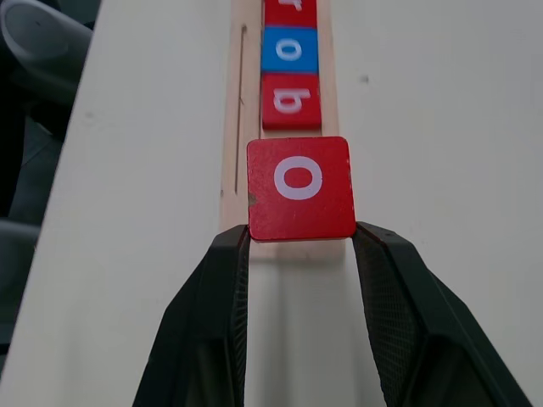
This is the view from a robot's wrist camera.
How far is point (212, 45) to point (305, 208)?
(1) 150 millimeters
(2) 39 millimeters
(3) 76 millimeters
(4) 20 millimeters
(1) 150 millimeters
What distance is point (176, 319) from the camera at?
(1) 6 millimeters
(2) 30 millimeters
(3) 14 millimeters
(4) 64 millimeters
(4) 64 millimeters
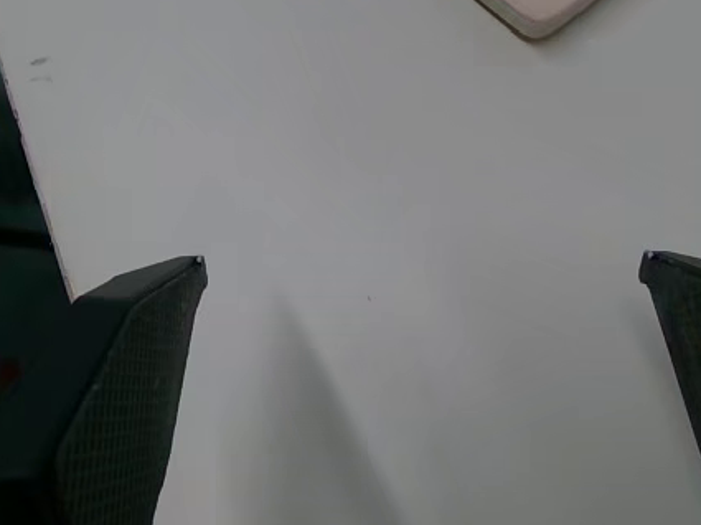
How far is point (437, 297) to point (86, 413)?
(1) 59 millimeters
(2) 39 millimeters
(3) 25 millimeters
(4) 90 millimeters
(4) 90 millimeters
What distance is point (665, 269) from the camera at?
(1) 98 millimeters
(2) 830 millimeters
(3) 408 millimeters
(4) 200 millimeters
(1) 98 millimeters
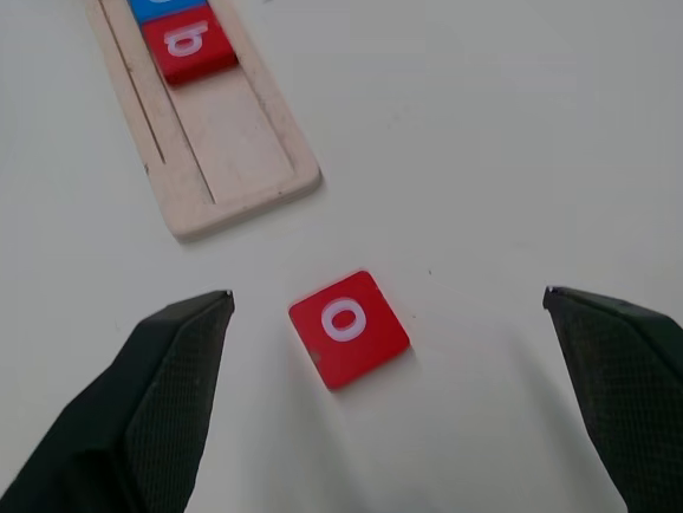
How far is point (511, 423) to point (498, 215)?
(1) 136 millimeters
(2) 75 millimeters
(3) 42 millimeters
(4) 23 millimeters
(2) 75 millimeters
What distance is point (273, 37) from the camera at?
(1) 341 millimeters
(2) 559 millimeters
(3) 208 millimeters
(3) 208 millimeters
